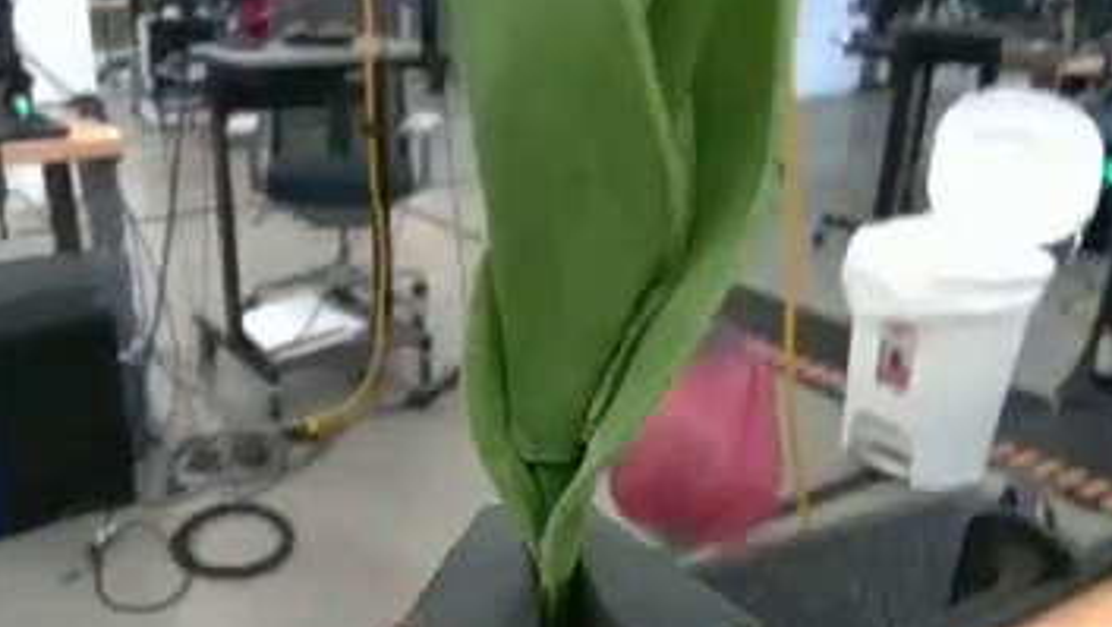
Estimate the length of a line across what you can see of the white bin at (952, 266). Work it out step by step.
Physical size ≈ 98.4 cm
Edge pixels: (872, 466), (1026, 93)
Apparent size = √((1026 − 872)² + (466 − 93)²) = 404 px
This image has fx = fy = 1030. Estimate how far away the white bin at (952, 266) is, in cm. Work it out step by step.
Distance from the camera = focal length × physical size ÷ apparent size = 1030 × 98.4 ÷ 404 = 250.9 cm
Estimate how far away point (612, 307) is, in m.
0.086
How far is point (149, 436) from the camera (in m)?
2.712
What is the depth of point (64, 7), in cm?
432.2
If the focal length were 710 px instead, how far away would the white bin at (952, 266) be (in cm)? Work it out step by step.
Distance from the camera = focal length × physical size ÷ apparent size = 710 × 98.4 ÷ 404 = 172.9 cm
